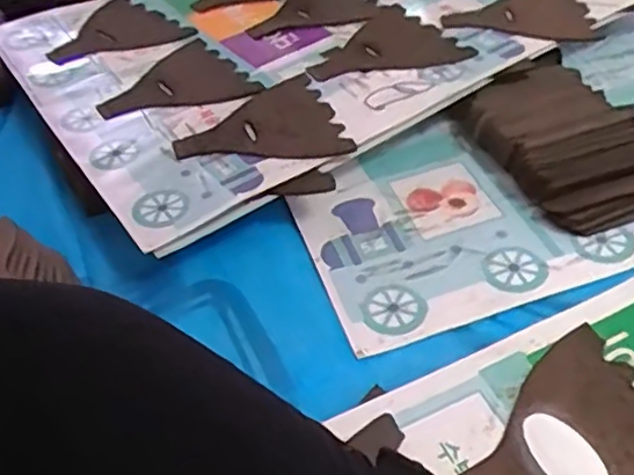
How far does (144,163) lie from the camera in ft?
1.731

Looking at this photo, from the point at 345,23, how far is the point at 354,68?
7.8 centimetres

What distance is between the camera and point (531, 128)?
1.682ft

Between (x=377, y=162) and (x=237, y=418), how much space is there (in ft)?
1.040

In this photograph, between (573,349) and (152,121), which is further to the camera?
(152,121)

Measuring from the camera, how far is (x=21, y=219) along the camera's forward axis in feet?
1.759

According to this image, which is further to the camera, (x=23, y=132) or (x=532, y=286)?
(x=23, y=132)

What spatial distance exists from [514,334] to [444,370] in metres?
0.049

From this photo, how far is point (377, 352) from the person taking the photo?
0.425 meters

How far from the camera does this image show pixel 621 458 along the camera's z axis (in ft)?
1.162

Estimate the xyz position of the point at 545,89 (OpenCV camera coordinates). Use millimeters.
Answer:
(176, -114, 541)

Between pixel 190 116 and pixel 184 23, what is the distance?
0.189m

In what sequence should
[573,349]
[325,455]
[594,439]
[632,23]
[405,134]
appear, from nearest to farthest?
[325,455] → [594,439] → [573,349] → [405,134] → [632,23]

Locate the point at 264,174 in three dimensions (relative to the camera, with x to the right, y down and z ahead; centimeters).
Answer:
(-3.7, -4.5, 49.8)

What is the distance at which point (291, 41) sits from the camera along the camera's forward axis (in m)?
0.646

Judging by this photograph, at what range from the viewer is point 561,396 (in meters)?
0.385

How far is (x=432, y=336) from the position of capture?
1.396 feet

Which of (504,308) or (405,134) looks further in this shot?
(405,134)

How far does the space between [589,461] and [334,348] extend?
15.6 cm

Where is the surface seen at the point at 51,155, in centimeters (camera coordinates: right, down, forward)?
(-21.0, -6.5, 54.7)

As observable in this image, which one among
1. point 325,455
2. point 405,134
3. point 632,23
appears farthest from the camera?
point 632,23

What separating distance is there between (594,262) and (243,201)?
23.4 centimetres

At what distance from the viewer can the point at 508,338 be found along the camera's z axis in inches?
16.29
